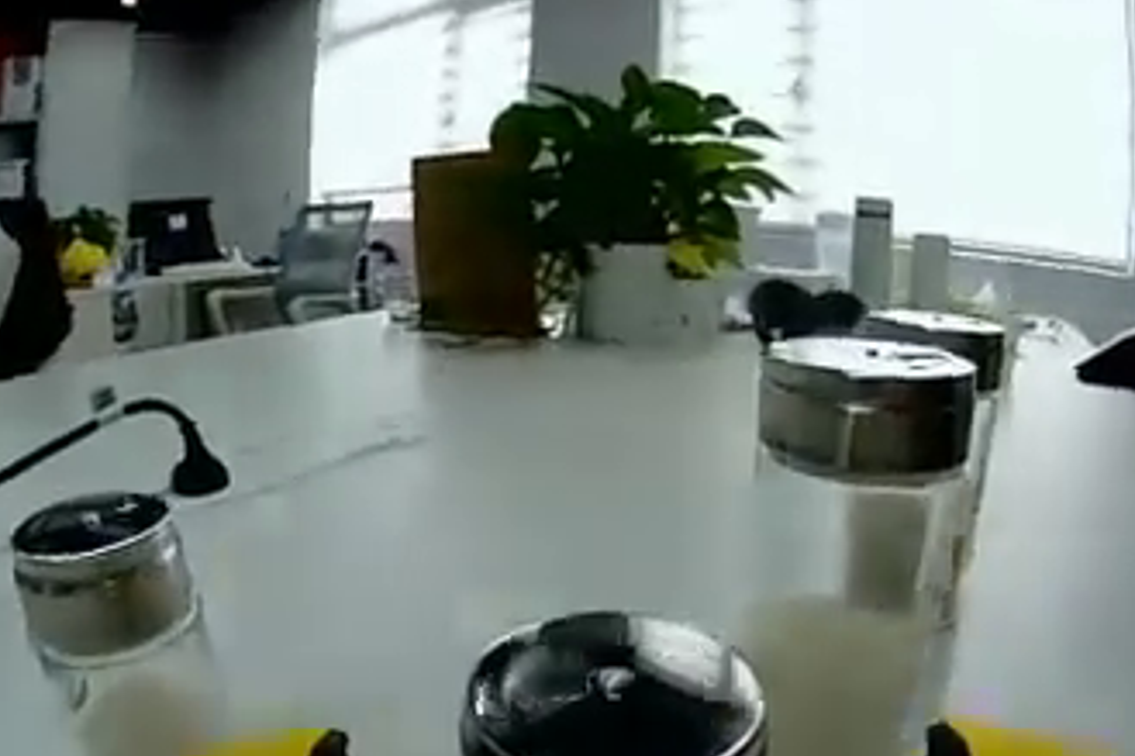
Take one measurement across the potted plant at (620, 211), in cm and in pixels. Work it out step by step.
Physical size: about 31.2 cm
Endpoints: (533, 232), (771, 176)
Size in pixels = sqrt((771 - 533)^2 + (232 - 176)^2) = 244 px
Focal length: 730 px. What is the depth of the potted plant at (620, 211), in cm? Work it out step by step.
Distance = focal length * physical size / size in pixels = 730 * 31.2 / 244 = 93.3 cm
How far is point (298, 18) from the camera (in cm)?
353.0
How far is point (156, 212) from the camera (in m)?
2.496
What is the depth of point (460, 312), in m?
0.938
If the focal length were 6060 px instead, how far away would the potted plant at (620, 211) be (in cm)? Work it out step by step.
Distance = focal length * physical size / size in pixels = 6060 * 31.2 / 244 = 774.9 cm
